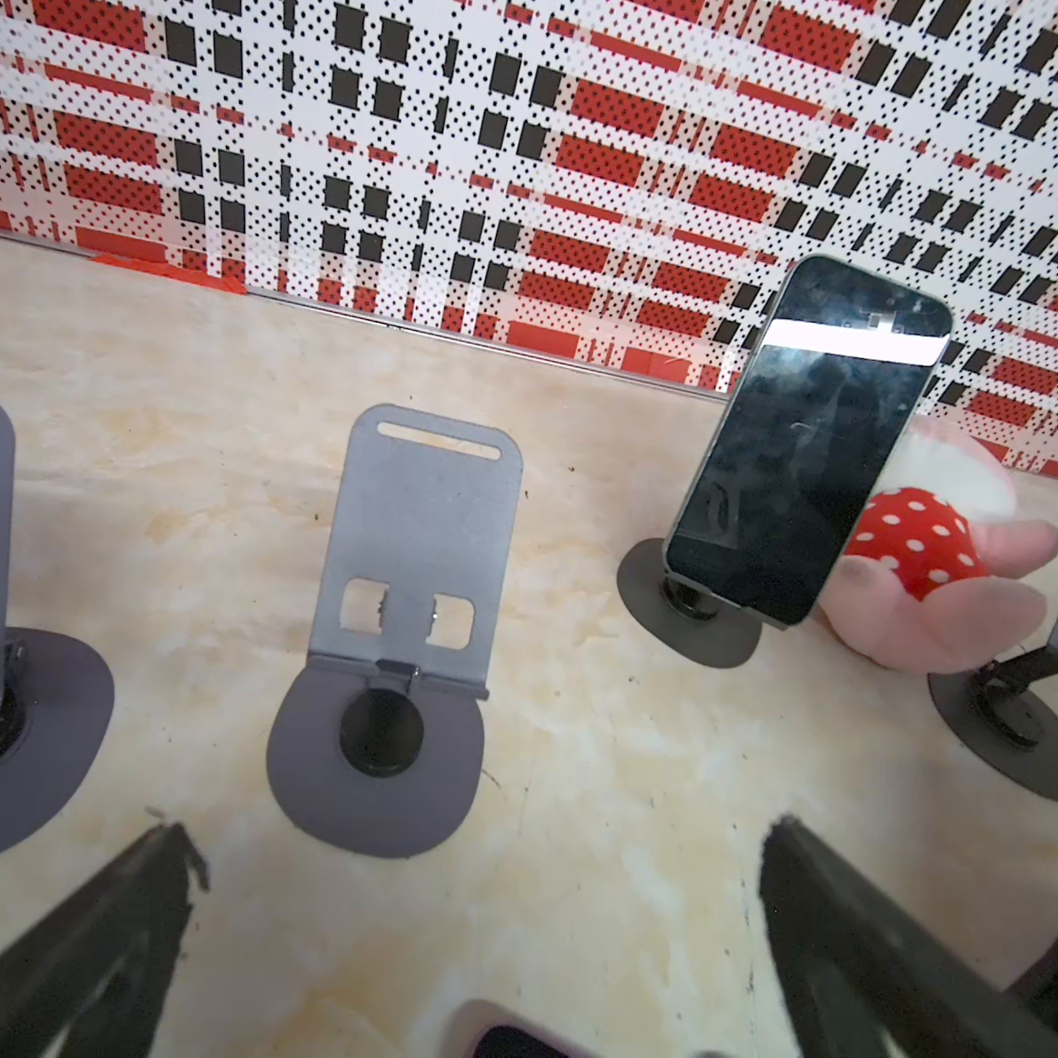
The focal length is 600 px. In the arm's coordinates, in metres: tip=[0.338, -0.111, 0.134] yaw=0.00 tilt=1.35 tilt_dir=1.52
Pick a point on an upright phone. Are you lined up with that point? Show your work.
Upright phone: pixel (801, 454)
Going straight down, the gripper lands: below the image
Error right in the image ~ 0.157 m
Error up in the image ~ 0.184 m
Image right, in the arm's axes = (cos(yaw), sin(yaw)) = (cos(0.00), sin(0.00)) = (1.000, 0.000)
Image up, in the arm's axes = (-sin(yaw), cos(yaw)) = (0.000, 1.000)
Move = error right * image right + error up * image up = 0.157 * (1.000, 0.000) + 0.184 * (0.000, 1.000) = (0.157, 0.184) m
Goal = tip + move = (0.338, -0.111) + (0.157, 0.184) = (0.495, 0.073) m
Distance to move = sqrt(0.157**2 + 0.184**2) = 0.242 m
Lined up (within 0.02 m)? 0.242 >= 0.02, so no
